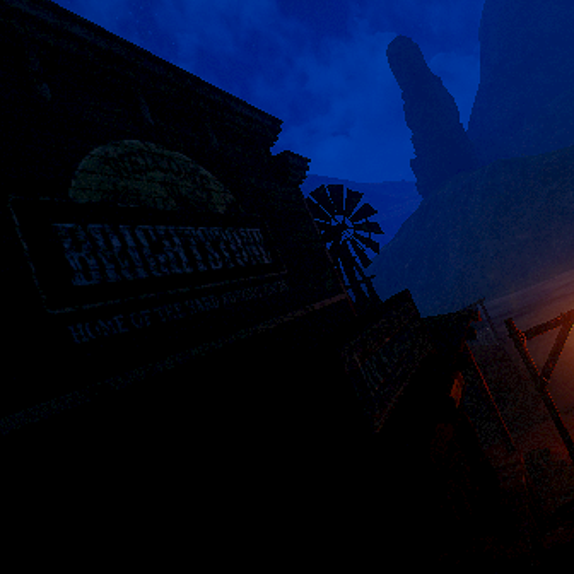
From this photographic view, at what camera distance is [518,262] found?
5014cm

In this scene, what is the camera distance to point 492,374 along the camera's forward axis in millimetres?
17077

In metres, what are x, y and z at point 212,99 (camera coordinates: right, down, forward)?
(-1.15, -3.04, 8.67)

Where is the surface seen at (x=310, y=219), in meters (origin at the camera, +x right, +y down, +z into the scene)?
(0.54, -1.49, 11.53)

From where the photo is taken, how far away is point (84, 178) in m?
5.72

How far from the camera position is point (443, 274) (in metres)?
63.9

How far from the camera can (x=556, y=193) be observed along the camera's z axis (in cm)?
4877

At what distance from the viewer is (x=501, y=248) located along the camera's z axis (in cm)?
5224

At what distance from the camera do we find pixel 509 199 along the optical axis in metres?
55.3

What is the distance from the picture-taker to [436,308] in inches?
2366

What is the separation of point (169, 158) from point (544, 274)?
45.5 m

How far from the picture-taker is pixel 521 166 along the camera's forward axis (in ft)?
184

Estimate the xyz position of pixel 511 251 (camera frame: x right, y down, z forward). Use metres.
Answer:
(22.19, -3.57, 51.22)
